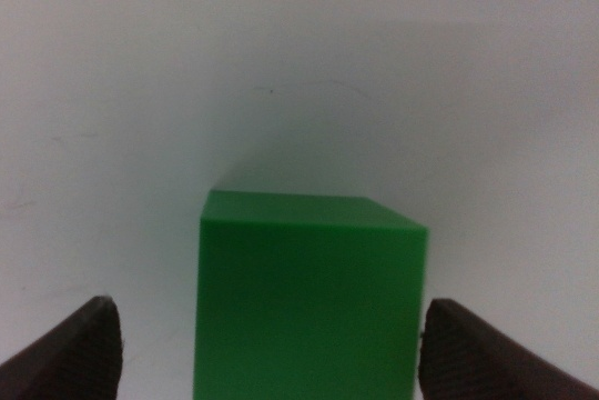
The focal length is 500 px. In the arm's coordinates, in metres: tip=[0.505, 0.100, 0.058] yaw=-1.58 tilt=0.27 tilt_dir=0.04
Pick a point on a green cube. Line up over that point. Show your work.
Green cube: at (311, 295)
Spot straight below the gripper: (272, 332)
Offset right in the image ≈ 0.009 m
Offset up in the image ≈ 0.011 m
Image right, in the arm's axes = (cos(yaw), sin(yaw)) = (cos(-1.58), sin(-1.58)) = (-0.009, -1.000)
Image up, in the arm's axes = (-sin(yaw), cos(yaw)) = (1.000, -0.009)
Move = offset right × image right + offset up × image up = 0.009 × (-0.009, -1.000) + 0.011 × (1.000, -0.009) = (0.011, -0.009) m
Target = tip + move = (0.505, 0.100) + (0.011, -0.009) = (0.516, 0.091) m
Distance to move = √(0.011² + (-0.009)²) = 0.014 m
Already lined up (within 0.02 m)? 0.014 < 0.02, so yes
